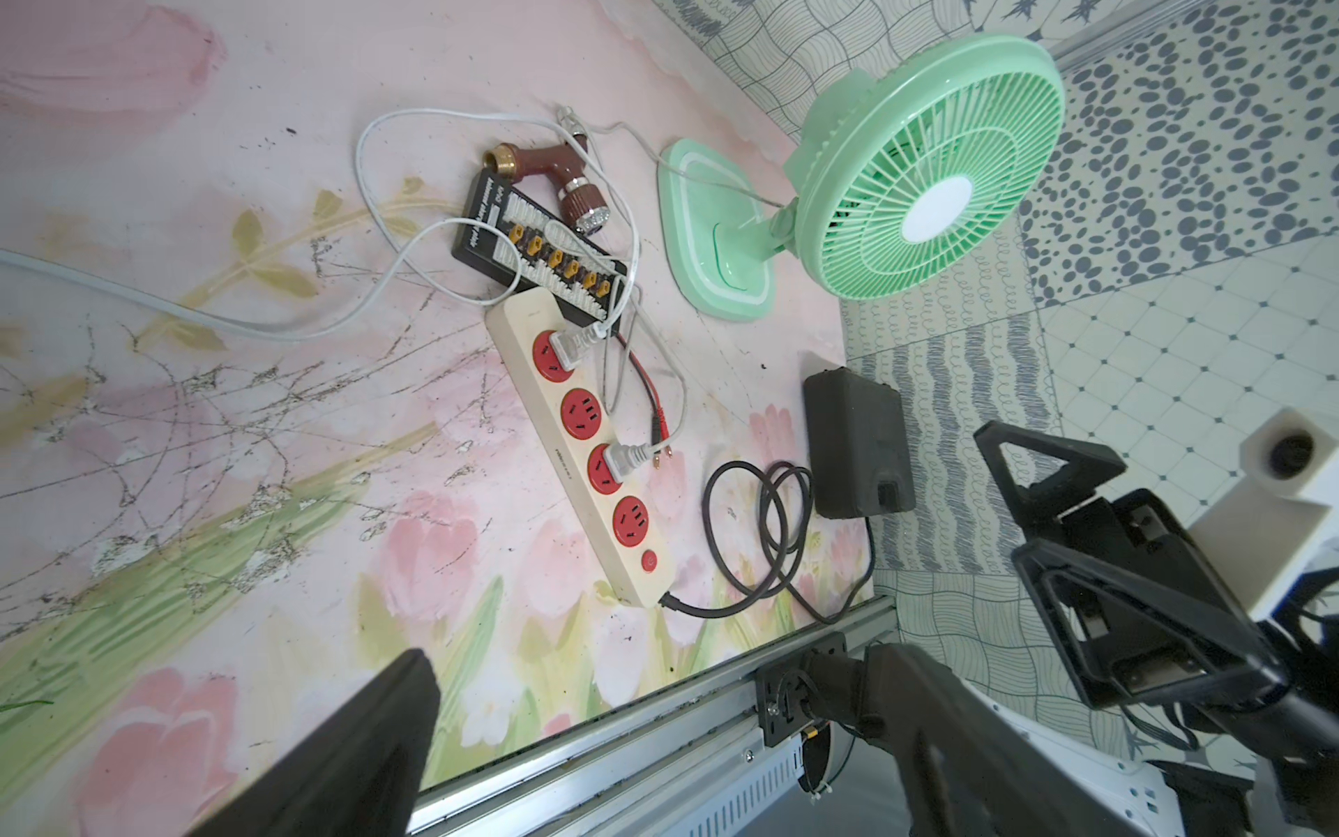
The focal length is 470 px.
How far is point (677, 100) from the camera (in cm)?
57.0
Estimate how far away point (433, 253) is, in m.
0.327
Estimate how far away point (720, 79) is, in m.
0.657
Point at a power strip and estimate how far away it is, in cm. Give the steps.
Location: (560, 399)
Edge pixels: (512, 295), (657, 601)
Size in the image = √((657 − 512)² + (601 − 295)²) = 339 px
Real size ≈ 24.9 cm
Distance from the camera = focal length × real size / size in the image = 470 × 24.9 / 339 = 34.5 cm
